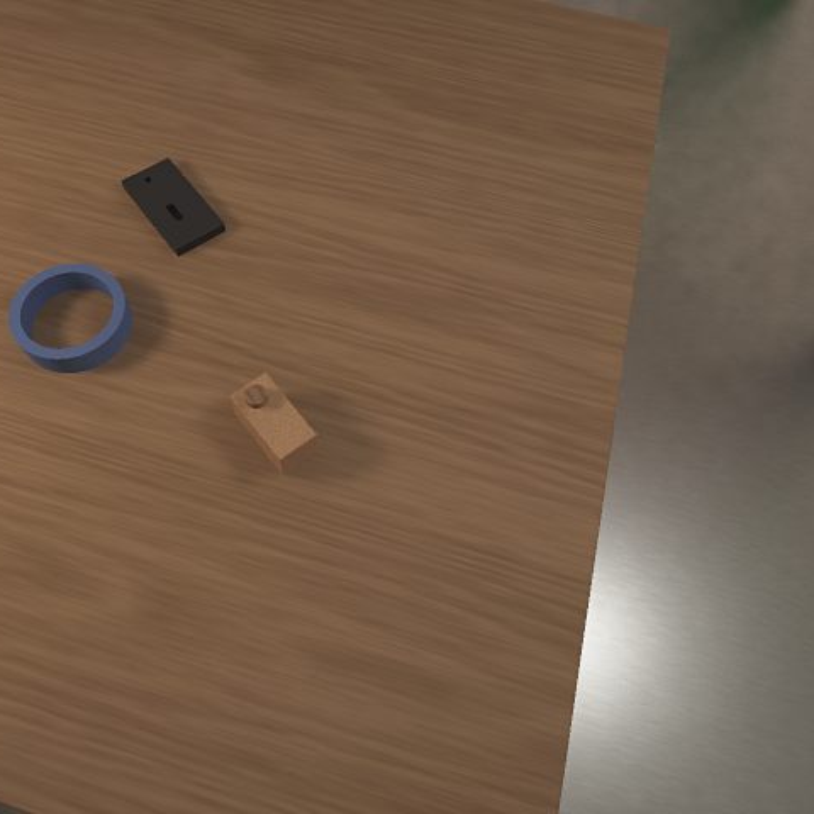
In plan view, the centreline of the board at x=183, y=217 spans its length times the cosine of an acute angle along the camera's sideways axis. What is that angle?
About 51°.
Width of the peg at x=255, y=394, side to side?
About 0.7 inches.
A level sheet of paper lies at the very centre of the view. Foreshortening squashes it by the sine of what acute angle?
About 64°.
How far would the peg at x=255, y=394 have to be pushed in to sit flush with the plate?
About 0.3 inches.
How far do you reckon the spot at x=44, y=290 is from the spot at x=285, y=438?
About 10.2 inches.
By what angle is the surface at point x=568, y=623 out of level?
About 0°.
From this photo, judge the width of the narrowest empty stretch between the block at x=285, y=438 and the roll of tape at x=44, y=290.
About 4.6 inches.
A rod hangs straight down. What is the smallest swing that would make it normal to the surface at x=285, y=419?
About 0°.
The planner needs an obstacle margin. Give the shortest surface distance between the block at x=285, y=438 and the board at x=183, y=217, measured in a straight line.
About 6.4 inches.
